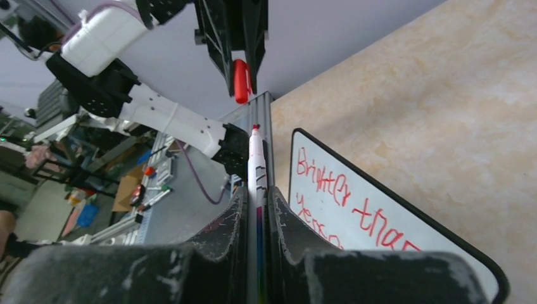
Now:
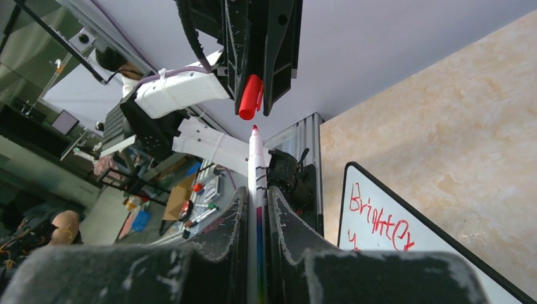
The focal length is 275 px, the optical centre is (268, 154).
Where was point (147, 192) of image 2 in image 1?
[93, 185]
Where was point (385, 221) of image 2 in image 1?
[327, 178]
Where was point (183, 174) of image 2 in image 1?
[133, 163]
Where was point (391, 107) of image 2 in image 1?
[335, 84]
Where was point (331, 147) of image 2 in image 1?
[281, 124]
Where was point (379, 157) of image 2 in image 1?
[325, 130]
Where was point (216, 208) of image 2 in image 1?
[169, 190]
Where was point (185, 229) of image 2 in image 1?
[138, 213]
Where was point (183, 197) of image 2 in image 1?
[134, 186]
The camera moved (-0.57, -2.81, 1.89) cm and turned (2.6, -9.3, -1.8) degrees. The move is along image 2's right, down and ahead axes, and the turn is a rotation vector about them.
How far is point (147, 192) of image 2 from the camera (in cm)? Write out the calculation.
Match in image 1: (93, 185)
Lens distortion: small
Corrected for the turn = (93, 185) rotated by (-2.6, 9.3, 1.8) degrees = (149, 190)
Parallax in x = 149 − 147 = 2 px, too small to triangulate
Depth ≈ 360.1 cm
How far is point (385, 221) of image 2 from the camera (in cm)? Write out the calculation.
Match in image 1: (327, 178)
Lens distortion: small
Corrected for the turn = (327, 178) rotated by (-2.6, 9.3, 1.8) degrees = (375, 195)
Parallax in y = 195 − 221 = -26 px
Pixels from centre = 195 − 154 = 41 px
Depth = (focal length × move down − pixels from centre × move ahead) / parallax = (275 × (-2.81) − 41 × 1.89) / (-26) = (-772.75 − 77.49) / (-26) = -850.24 / (-26) = 32.7 cm
